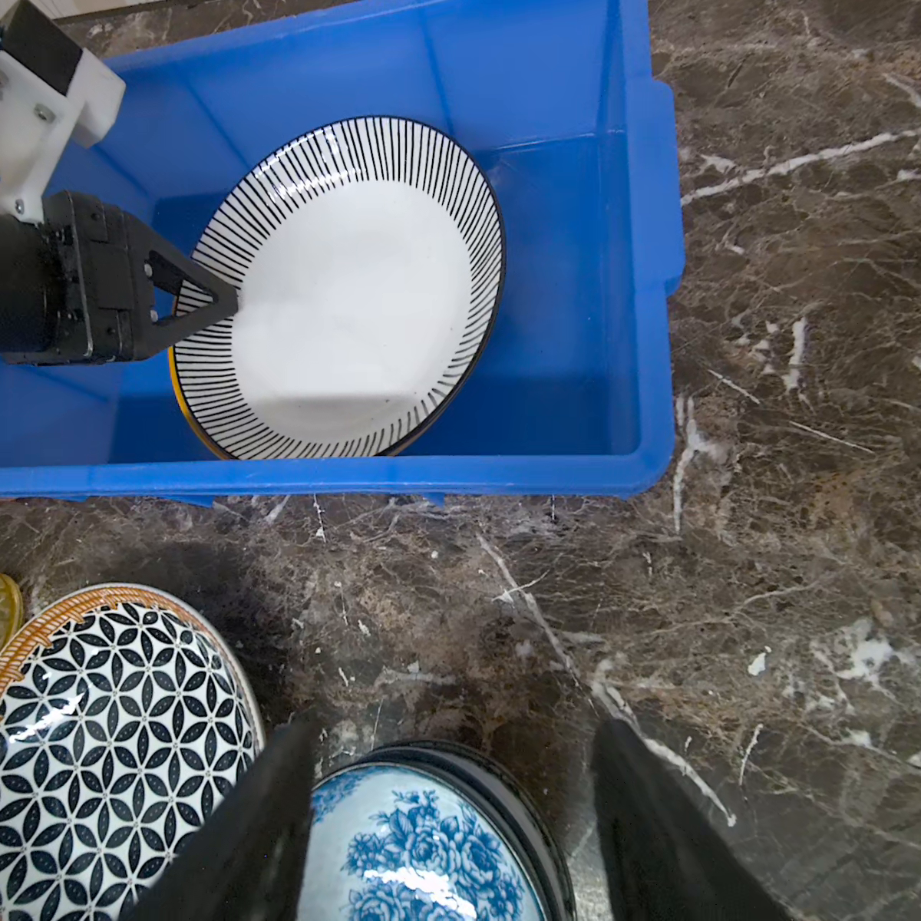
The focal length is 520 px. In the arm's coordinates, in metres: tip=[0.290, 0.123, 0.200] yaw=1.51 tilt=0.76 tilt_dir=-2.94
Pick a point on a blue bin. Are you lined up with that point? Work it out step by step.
Blue bin: pixel (528, 74)
Spot straight below the gripper: (534, 656)
Gap right in the image ≈ 0.014 m
Gap up in the image ≈ 0.294 m
Image right, in the arm's axes = (cos(yaw), sin(yaw)) = (cos(1.51), sin(1.51)) = (0.061, 0.998)
Image up, in the arm's axes = (-sin(yaw), cos(yaw)) = (-0.998, 0.061)
Move = gap right × image right + gap up × image up = 0.014 × (0.061, 0.998) + 0.294 × (-0.998, 0.061) = (-0.293, 0.032) m
Target = tip + move = (0.290, 0.123) + (-0.293, 0.032) = (-0.003, 0.155) m
Distance to move = √((-0.293)² + 0.032²) = 0.295 m
Lined up (within 0.02 m)? 0.295 ≥ 0.02, so no
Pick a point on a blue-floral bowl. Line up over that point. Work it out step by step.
Blue-floral bowl: pixel (431, 846)
Spot straight below the gripper: (534, 656)
Gap right in the image ≈ -0.044 m
Gap up in the image ≈ -0.070 m
Image right, in the arm's axes = (cos(yaw), sin(yaw)) = (cos(1.51), sin(1.51)) = (0.061, 0.998)
Image up, in the arm's axes = (-sin(yaw), cos(yaw)) = (-0.998, 0.061)
Move = gap right × image right + gap up × image up = -0.044 × (0.061, 0.998) + (-0.070) × (-0.998, 0.061) = (0.067, -0.048) m
Target = tip + move = (0.290, 0.123) + (0.067, -0.048) = (0.357, 0.075) m
Distance to move = √(0.067² + (-0.048)²) = 0.082 m
Already lined up (within 0.02 m)? 0.082 ≥ 0.02, so no
